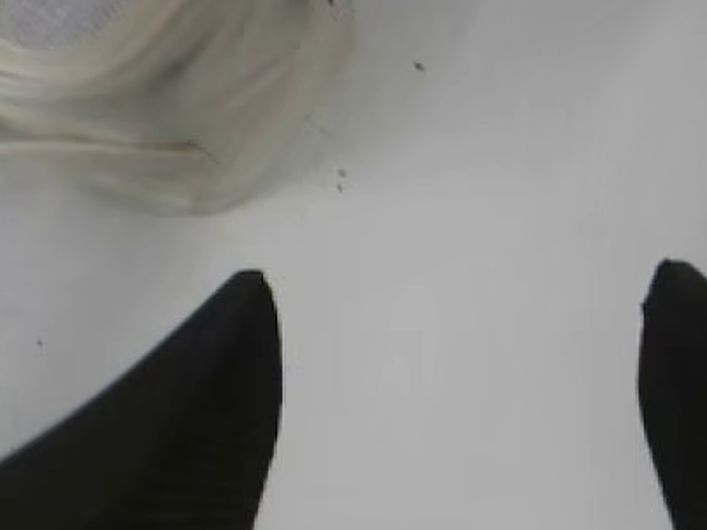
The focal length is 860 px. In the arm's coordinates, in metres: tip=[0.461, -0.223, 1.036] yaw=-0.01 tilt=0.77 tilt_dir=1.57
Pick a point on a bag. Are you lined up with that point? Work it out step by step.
Bag: at (171, 67)
Going straight down, the gripper lands at: (459, 421)
Offset right in the image ≈ -0.092 m
Offset up in the image ≈ 0.103 m
Image right, in the arm's axes = (cos(yaw), sin(yaw)) = (cos(-0.01), sin(-0.01)) = (1.000, -0.010)
Image up, in the arm's axes = (-sin(yaw), cos(yaw)) = (0.010, 1.000)
Move = offset right × image right + offset up × image up = -0.092 × (1.000, -0.010) + 0.103 × (0.010, 1.000) = (-0.091, 0.104) m
Goal = tip + move = (0.461, -0.223) + (-0.091, 0.104) = (0.370, -0.119) m
Length of the move = √((-0.091)² + 0.104²) = 0.138 m
Lined up (within 0.02 m)? 0.138 ≥ 0.02, so no
